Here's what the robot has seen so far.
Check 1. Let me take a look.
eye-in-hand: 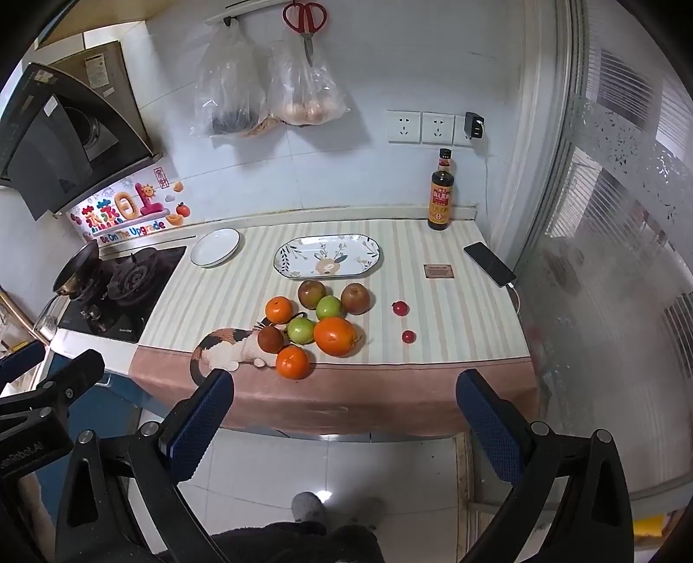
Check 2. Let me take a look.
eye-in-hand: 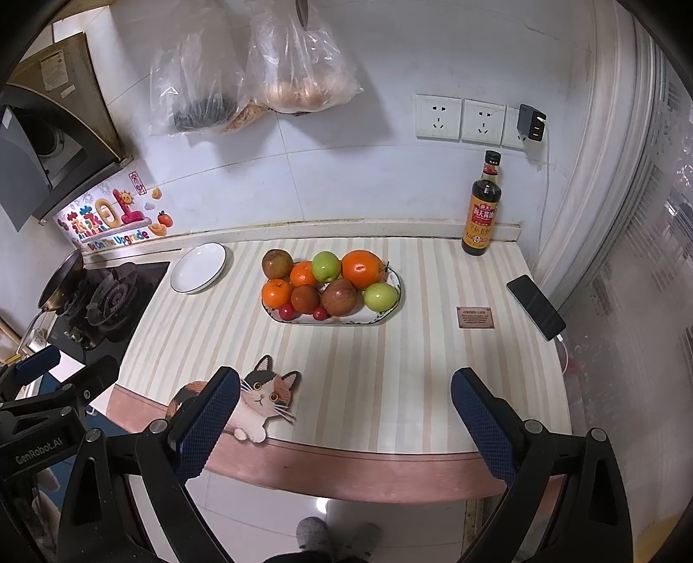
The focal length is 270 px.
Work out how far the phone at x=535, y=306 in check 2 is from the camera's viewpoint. 45.8 cm
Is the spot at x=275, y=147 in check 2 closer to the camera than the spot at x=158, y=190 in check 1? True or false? true
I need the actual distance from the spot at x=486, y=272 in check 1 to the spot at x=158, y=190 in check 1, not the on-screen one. 107.9 cm
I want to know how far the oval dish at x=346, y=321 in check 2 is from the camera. 48.4 cm
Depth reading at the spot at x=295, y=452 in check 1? 105.9 cm
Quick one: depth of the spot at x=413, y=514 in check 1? 82.9 cm
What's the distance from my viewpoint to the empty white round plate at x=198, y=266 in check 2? 65.5 cm
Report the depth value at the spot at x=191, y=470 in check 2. 6.4 cm
